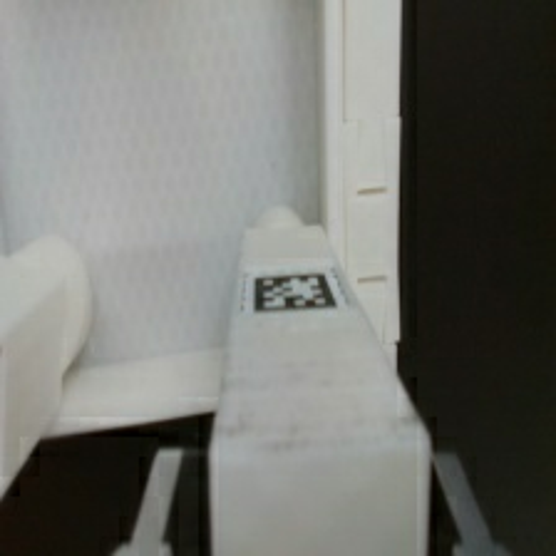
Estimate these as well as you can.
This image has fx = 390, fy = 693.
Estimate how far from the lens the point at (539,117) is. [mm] 181 mm
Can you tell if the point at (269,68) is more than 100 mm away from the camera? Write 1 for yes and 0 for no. 1
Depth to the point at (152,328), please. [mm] 186 mm
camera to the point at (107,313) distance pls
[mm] 184 mm
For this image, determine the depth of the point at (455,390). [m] 0.198 m
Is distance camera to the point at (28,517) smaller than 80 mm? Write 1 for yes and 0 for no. 0
